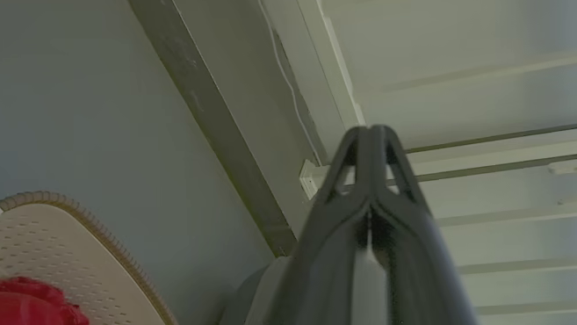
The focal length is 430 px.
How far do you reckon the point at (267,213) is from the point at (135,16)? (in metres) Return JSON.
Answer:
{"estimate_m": 0.459}
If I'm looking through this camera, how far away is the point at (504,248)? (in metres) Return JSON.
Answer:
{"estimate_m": 1.118}
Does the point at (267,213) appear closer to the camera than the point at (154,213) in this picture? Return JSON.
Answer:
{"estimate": false}
